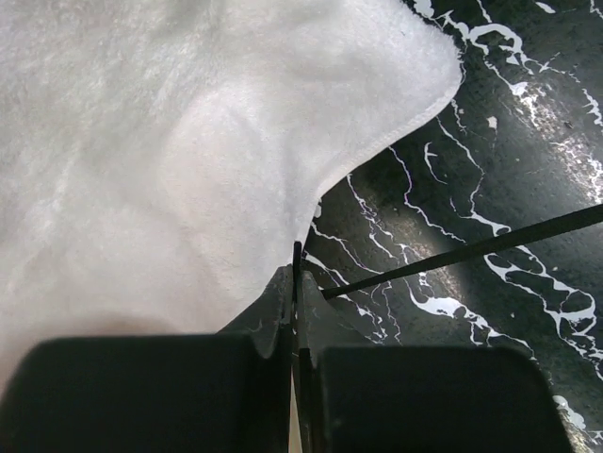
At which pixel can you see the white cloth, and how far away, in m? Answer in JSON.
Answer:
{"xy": [189, 142], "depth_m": 0.209}

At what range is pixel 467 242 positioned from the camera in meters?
0.233

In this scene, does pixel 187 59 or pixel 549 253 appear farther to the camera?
pixel 549 253

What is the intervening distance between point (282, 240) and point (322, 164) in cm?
5.5

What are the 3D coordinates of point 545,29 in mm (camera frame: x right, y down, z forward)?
(127, -105, 190)

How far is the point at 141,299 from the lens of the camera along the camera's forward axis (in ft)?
0.855

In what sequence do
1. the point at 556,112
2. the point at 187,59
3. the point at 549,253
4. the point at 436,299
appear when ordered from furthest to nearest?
the point at 436,299 → the point at 549,253 → the point at 556,112 → the point at 187,59

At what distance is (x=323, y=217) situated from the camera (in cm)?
26.2

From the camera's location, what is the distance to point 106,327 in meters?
0.266

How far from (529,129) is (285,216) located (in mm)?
150

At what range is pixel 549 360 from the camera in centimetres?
23.7

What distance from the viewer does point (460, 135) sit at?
0.713 feet

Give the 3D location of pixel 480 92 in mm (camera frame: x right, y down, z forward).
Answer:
(101, -78, 207)

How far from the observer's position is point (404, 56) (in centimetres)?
18.0

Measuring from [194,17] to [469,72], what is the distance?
0.150m

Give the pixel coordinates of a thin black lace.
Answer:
(471, 249)

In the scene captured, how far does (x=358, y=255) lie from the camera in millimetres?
261

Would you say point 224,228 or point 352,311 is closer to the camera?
point 224,228

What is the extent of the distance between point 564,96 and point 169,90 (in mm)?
209
